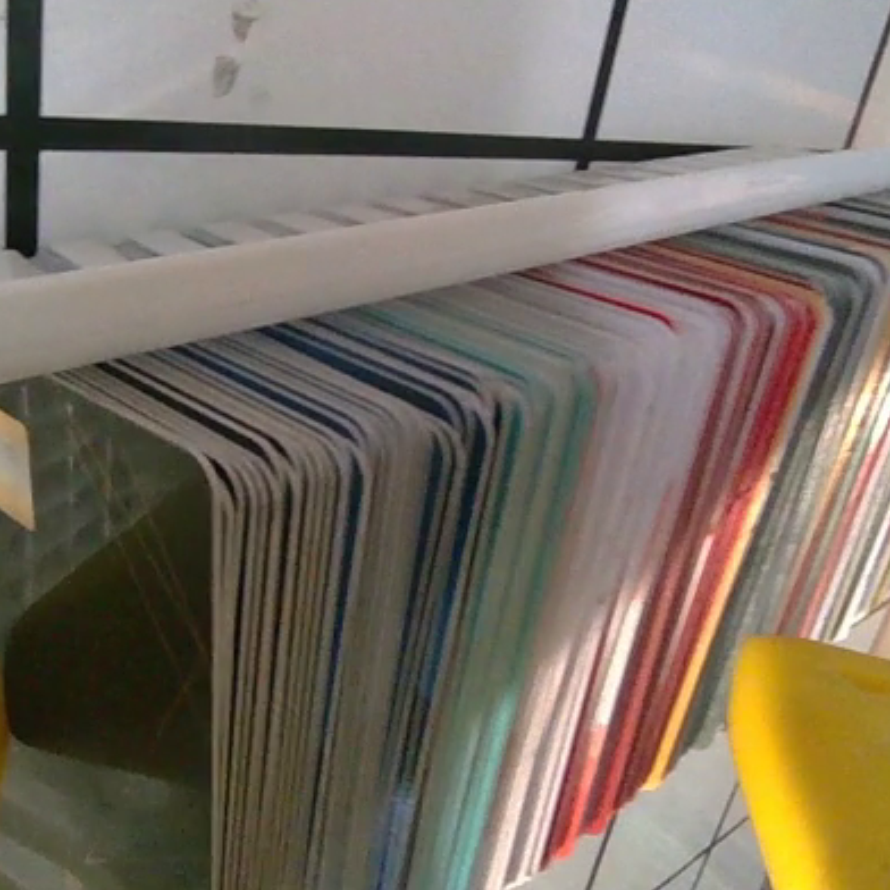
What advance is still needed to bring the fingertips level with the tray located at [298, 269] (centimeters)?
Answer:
approximately 0.8 cm
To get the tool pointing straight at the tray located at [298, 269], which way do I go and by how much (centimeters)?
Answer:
left by 0.6 cm and up by 4.3 cm
